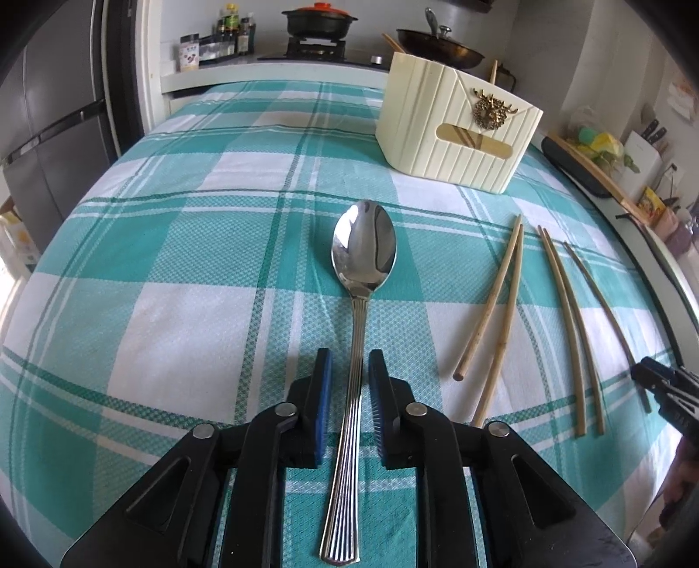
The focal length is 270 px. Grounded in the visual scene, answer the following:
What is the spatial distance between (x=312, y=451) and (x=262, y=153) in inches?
10.83

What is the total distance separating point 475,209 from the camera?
0.806ft

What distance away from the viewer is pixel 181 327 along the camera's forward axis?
0.410 ft

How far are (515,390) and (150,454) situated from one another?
19.7cm

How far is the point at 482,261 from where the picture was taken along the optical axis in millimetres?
196

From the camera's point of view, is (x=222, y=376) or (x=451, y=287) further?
(x=451, y=287)

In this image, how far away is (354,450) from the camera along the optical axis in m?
0.103

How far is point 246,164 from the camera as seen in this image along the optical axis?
0.231 meters

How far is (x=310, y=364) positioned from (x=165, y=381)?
7.5 centimetres

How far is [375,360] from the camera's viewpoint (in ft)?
0.362

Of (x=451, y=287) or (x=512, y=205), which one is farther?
(x=512, y=205)

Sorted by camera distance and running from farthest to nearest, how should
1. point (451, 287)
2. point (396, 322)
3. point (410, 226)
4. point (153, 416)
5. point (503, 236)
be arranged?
point (503, 236), point (410, 226), point (451, 287), point (396, 322), point (153, 416)

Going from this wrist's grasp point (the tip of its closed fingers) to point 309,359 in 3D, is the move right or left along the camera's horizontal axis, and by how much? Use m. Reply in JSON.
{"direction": "left", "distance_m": 0.018}

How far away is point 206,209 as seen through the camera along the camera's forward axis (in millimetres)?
184

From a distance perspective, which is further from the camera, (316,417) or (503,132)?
(503,132)

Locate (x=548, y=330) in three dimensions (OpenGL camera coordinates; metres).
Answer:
(0.155, -0.031, -0.164)

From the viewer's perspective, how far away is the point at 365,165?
0.848 feet

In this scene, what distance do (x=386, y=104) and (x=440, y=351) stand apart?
0.937ft

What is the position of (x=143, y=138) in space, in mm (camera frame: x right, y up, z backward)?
(-307, 228, -271)

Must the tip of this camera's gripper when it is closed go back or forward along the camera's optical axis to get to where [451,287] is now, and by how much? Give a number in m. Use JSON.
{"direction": "forward", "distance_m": 0.042}

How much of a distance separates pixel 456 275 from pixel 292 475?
0.160 m

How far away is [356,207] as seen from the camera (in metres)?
0.168

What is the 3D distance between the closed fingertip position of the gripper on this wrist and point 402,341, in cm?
3.4

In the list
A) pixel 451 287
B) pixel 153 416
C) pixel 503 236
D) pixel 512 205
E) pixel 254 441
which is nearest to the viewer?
pixel 254 441

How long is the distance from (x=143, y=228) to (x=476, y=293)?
254 mm

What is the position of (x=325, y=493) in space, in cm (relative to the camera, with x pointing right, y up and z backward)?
(-0.9, -8.6, -9.0)

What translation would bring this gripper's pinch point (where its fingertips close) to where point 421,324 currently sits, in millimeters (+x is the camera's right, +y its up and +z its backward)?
(43, 15, -21)
